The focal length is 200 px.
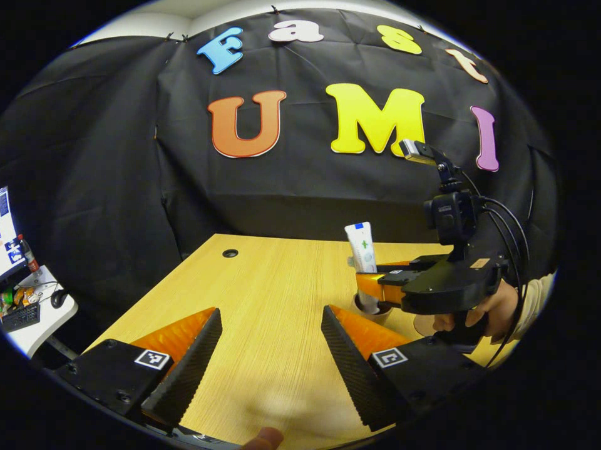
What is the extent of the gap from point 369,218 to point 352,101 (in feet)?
1.441

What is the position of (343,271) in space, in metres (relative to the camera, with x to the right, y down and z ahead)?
(0.116, 0.139, 0.511)

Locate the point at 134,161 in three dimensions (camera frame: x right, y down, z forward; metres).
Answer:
(-0.577, -0.269, 0.495)

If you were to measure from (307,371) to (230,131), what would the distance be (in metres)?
0.761

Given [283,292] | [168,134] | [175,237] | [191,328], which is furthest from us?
[175,237]

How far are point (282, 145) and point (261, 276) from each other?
453 millimetres

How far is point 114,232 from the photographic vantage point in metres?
0.466

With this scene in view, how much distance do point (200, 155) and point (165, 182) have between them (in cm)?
18.5

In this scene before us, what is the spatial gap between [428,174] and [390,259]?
34.3 cm

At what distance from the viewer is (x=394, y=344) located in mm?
85

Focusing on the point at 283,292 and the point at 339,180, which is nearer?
the point at 283,292

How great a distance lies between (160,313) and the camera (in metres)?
0.309

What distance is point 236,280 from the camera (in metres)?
0.458

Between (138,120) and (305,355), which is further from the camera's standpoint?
(138,120)

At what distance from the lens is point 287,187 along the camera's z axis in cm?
63.3

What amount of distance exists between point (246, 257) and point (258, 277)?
0.120 m

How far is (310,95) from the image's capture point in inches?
20.85

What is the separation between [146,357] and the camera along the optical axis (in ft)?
0.168

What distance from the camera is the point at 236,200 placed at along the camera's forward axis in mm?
661

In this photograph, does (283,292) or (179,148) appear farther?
(179,148)

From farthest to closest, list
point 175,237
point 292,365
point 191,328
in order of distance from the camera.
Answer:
point 175,237 > point 292,365 > point 191,328

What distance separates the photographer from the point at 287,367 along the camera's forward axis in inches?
9.47

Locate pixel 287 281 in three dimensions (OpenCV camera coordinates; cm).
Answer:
(-2.9, 15.5, 46.6)
